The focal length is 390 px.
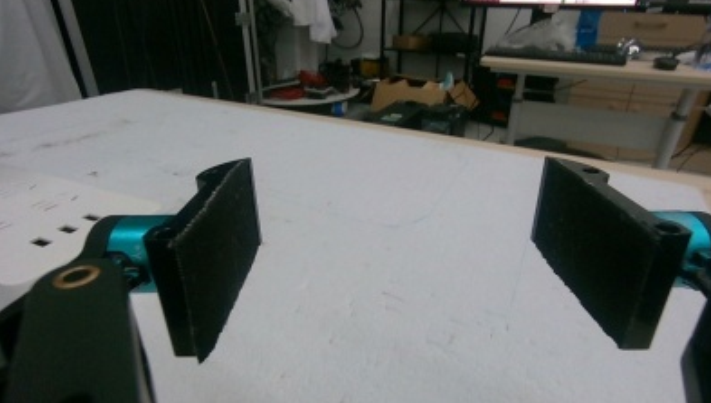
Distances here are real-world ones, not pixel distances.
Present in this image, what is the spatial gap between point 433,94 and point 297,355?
8.093 feet

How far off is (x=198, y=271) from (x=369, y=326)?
0.134 metres

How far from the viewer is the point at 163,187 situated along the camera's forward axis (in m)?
0.338

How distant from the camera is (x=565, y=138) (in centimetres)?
172.4

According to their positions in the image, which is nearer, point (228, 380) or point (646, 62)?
point (228, 380)

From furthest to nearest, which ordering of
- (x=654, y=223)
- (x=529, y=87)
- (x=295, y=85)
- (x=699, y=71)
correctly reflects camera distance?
(x=295, y=85), (x=529, y=87), (x=699, y=71), (x=654, y=223)

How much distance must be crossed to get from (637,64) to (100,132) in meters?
1.460

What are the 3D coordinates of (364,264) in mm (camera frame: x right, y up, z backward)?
(6, -39, -242)

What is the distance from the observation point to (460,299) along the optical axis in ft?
0.703

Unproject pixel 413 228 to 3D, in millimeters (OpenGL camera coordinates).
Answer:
(41, -19, -279)

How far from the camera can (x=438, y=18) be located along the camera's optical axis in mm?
3150

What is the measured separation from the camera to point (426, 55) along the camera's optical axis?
3.172 m

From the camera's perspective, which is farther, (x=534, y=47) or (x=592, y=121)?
(x=592, y=121)

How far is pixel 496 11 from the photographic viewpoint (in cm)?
280.6

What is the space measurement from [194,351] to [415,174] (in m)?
0.305

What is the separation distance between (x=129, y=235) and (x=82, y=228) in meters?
0.175

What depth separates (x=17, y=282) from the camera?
18.1 centimetres

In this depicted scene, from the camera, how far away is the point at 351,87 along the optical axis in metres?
3.223

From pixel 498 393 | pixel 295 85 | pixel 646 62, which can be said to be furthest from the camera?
pixel 295 85

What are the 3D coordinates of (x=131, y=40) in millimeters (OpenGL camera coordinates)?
(-952, 685, -1685)

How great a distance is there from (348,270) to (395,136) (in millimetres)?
257

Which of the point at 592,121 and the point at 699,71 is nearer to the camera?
the point at 699,71

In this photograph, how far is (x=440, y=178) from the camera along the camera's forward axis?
1.170ft
